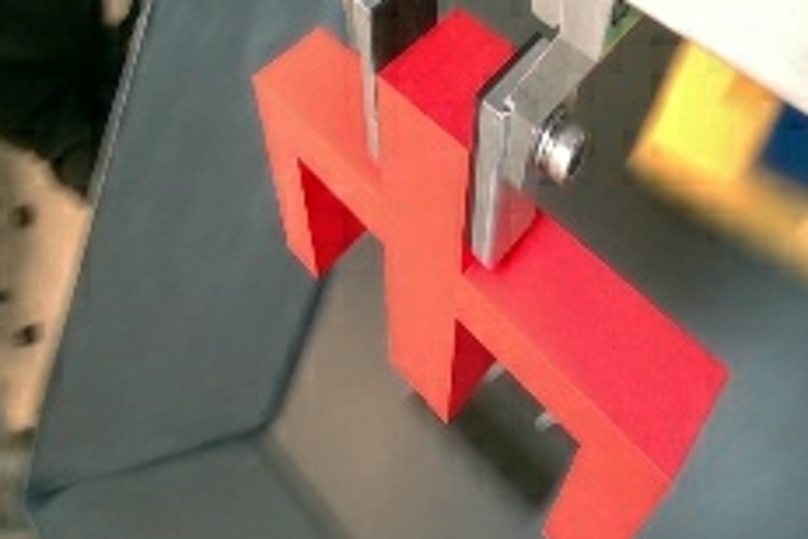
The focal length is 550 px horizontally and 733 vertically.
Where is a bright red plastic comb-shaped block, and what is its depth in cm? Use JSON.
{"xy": [634, 390], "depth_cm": 13.1}
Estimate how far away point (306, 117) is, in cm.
17.5
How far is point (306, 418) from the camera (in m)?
0.547
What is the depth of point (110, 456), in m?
0.547
